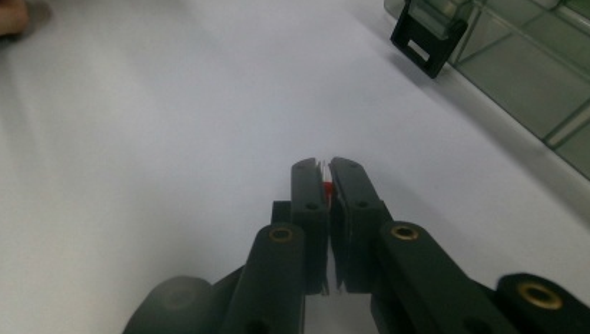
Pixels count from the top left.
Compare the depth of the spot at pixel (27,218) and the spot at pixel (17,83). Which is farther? the spot at pixel (17,83)
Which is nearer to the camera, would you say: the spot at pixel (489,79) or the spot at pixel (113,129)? the spot at pixel (489,79)
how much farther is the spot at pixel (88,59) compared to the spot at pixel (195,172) about 0.040 meters
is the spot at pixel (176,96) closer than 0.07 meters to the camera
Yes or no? no
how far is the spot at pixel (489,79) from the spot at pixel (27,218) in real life about 0.198 meters
